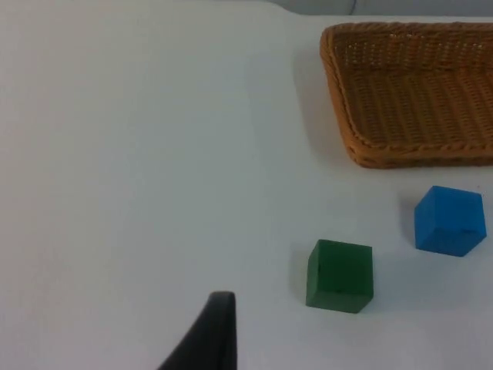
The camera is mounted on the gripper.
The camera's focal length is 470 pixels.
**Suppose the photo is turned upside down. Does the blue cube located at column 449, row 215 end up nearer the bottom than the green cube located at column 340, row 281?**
yes

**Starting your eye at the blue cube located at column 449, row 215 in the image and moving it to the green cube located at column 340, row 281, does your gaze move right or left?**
left

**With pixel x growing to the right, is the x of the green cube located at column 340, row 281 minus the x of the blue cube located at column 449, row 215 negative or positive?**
negative

